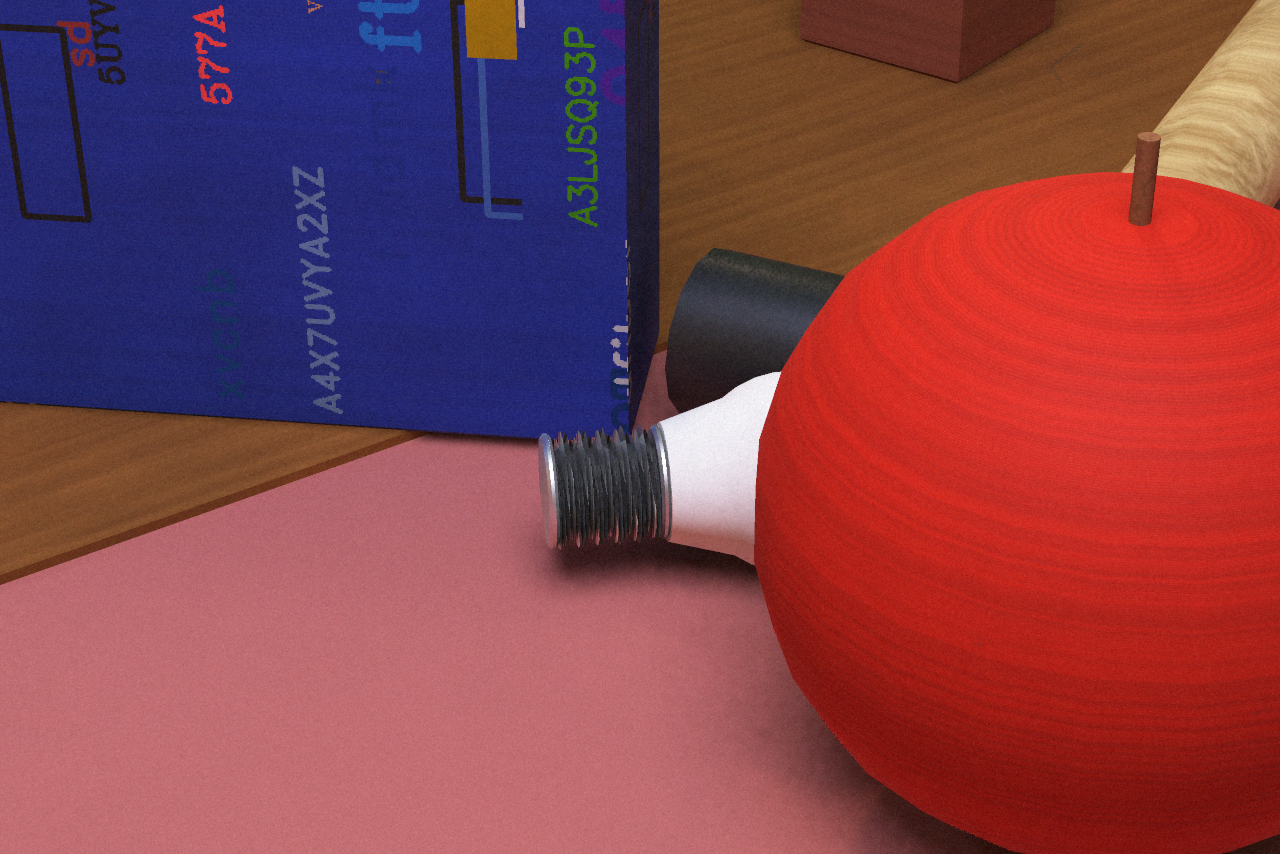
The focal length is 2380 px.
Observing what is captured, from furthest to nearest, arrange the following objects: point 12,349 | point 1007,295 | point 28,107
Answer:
point 12,349 → point 28,107 → point 1007,295

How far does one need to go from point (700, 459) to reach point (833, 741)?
4.4 centimetres

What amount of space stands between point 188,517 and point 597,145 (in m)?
0.083

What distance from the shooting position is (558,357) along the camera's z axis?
1.188ft

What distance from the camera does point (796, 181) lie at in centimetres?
45.0

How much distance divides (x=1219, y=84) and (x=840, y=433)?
192 mm

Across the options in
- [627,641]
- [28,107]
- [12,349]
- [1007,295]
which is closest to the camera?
[1007,295]

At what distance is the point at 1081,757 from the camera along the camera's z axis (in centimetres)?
25.2

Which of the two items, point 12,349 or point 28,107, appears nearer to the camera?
point 28,107

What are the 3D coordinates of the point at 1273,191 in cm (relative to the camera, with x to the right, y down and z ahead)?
(11.0, -4.1, 41.3)

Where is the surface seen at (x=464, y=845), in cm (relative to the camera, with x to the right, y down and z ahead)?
(-2.2, 5.1, 29.3)

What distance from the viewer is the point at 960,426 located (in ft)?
0.824

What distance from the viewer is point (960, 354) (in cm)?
25.5

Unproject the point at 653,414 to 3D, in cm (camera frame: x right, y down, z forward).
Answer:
(0.2, -0.2, 38.1)

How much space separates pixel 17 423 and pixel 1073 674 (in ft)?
0.639

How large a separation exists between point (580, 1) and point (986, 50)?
0.181 meters

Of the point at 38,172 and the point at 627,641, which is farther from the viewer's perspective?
the point at 38,172

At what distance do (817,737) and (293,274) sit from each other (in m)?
0.111

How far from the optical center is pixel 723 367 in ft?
1.177

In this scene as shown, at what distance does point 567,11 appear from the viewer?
0.333 metres

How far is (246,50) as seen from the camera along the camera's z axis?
343 millimetres

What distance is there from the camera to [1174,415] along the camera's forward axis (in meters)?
0.245

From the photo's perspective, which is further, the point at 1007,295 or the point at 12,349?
the point at 12,349
